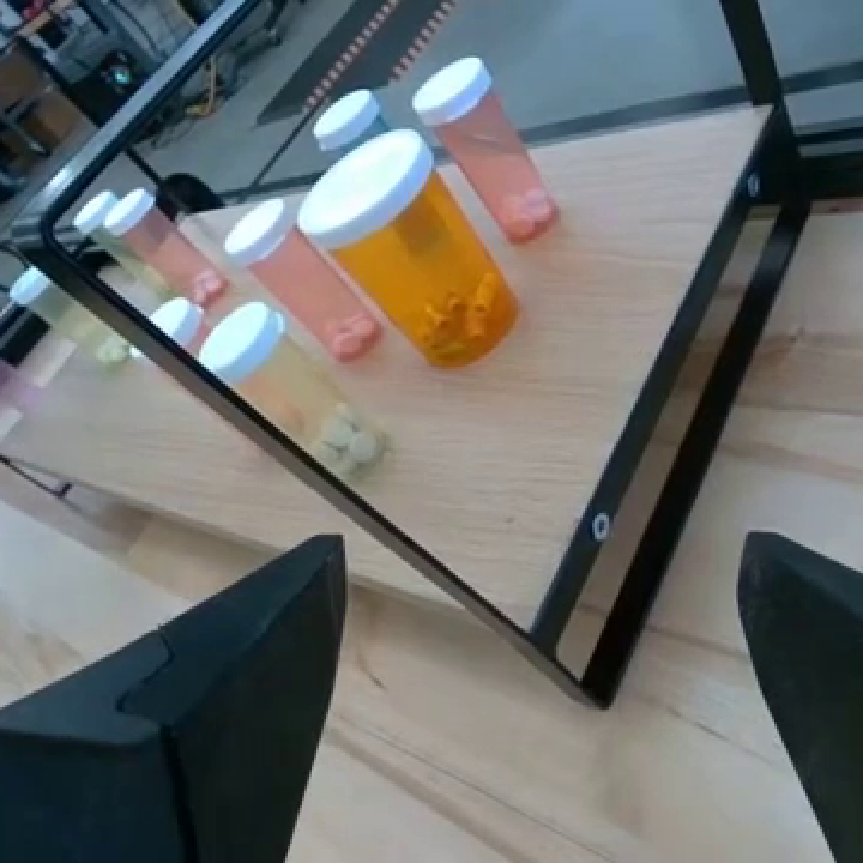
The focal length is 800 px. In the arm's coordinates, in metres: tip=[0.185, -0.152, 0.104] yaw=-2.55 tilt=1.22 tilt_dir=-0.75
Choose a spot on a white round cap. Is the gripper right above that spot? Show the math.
White round cap: at (351, 116)
Spot straight below the gripper: (779, 823)
Error right in the picture ~ -0.049 m
Error up in the picture ~ 0.189 m
Picture right, in the arm's axes = (cos(yaw), sin(yaw)) = (cos(-2.55), sin(-2.55)) = (-0.830, -0.558)
Picture up, in the arm's axes = (-sin(yaw), cos(yaw)) = (0.558, -0.830)
Move = error right * picture right + error up * picture up = -0.049 * (-0.830, -0.558) + 0.189 * (0.558, -0.830) = (0.146, -0.130) m
Target = tip + move = (0.185, -0.152) + (0.146, -0.130) = (0.331, -0.282) m
Length of the move = sqrt(0.146**2 + (-0.130)**2) = 0.195 m
Lined up (within 0.02 m)? 0.195 >= 0.02, so no
